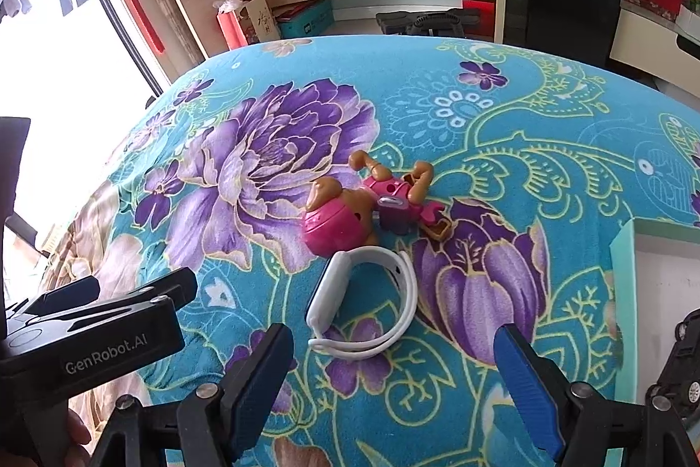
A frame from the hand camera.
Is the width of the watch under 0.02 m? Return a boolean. False
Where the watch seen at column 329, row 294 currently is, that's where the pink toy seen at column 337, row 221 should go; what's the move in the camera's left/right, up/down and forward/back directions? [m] Left: 0.001 m / down: 0.033 m / back: 0.013 m.
